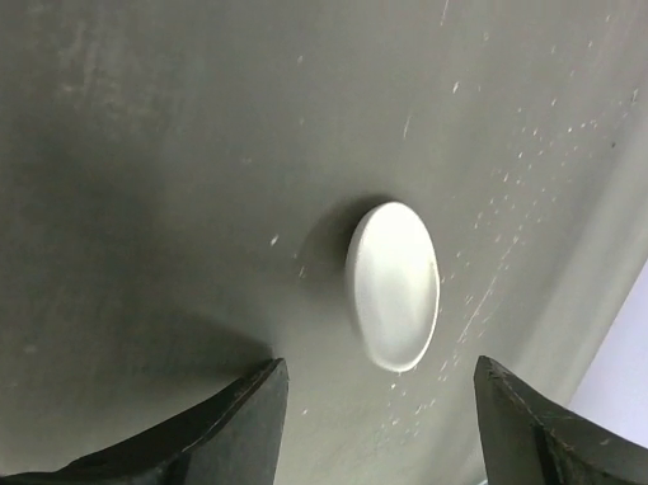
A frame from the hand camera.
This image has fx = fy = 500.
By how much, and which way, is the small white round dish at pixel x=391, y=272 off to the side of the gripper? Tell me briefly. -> 0.4 centimeters right, approximately.
